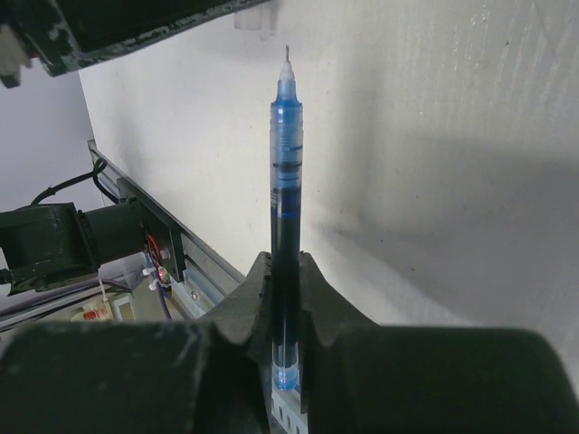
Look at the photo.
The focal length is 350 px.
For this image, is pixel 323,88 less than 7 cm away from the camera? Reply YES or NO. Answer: NO
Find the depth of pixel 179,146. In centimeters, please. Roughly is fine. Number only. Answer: 28
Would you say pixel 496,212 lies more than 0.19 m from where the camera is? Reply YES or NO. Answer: NO
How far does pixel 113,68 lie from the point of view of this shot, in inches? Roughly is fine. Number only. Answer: 15
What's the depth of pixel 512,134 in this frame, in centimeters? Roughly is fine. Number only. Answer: 9
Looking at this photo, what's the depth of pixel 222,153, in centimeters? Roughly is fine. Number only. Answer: 22
